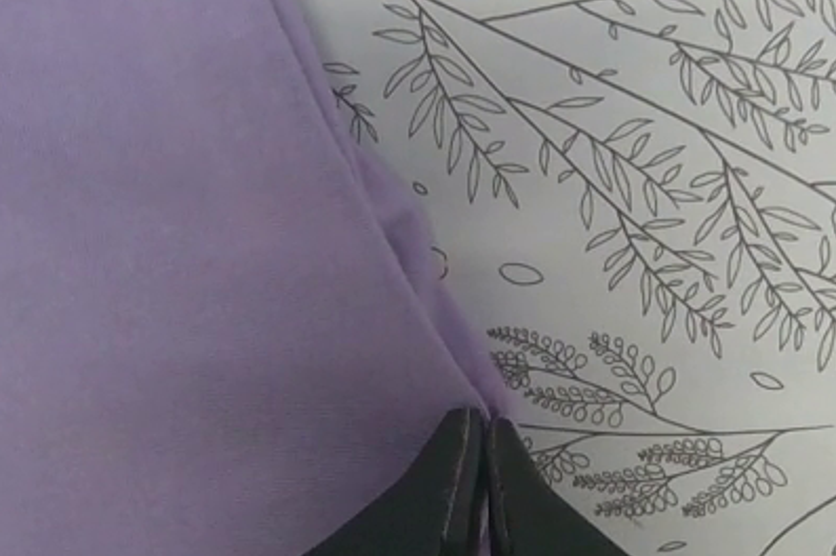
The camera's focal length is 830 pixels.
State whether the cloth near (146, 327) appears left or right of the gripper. left
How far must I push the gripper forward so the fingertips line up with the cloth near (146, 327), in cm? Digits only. 2.2
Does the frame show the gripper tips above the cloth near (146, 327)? no
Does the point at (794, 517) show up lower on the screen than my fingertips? yes
